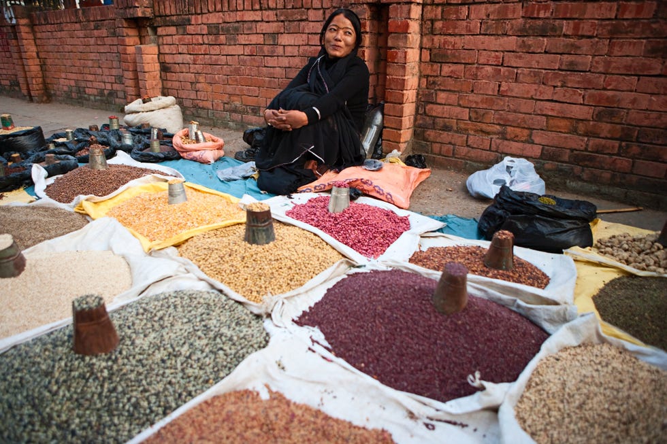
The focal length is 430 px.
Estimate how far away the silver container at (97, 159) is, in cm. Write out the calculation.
Opposite edges: (98, 147), (98, 169)
Actual span ≈ 19.9 cm
Span in pixels = 169 − 147 = 22 px
Depth = focal length × actual span ÷ span in pixels = 430 × 19.9 ÷ 22 = 389.0 cm
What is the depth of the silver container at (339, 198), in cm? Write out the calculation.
Opposite edges: (338, 186), (338, 213)
Actual span ≈ 18.9 cm
Span in pixels = 213 − 186 = 27 px
Depth = focal length × actual span ÷ span in pixels = 430 × 18.9 ÷ 27 = 301.0 cm
